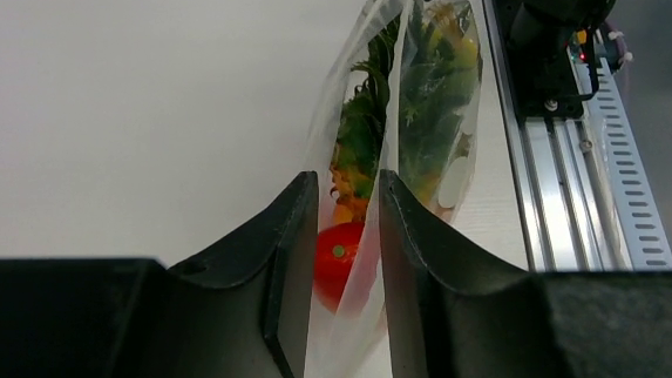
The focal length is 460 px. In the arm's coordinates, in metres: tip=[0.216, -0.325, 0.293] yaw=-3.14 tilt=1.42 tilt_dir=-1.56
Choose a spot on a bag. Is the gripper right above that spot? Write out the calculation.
Bag: at (416, 117)
Spot straight below the gripper: (356, 317)
Gap right in the picture ~ 0.032 m
Gap up in the picture ~ 0.060 m
Picture right, in the arm's axes = (cos(yaw), sin(yaw)) = (cos(-3.14), sin(-3.14)) = (-1.000, -0.002)
Picture up, in the arm's axes = (-sin(yaw), cos(yaw)) = (0.002, -1.000)
Move = gap right * picture right + gap up * picture up = 0.032 * (-1.000, -0.002) + 0.060 * (0.002, -1.000) = (-0.032, -0.060) m
Target = tip + move = (0.216, -0.325) + (-0.032, -0.060) = (0.184, -0.385) m
Distance to move = sqrt((-0.032)**2 + (-0.060)**2) = 0.068 m
Lined up (within 0.02 m)? 0.068 >= 0.02, so no
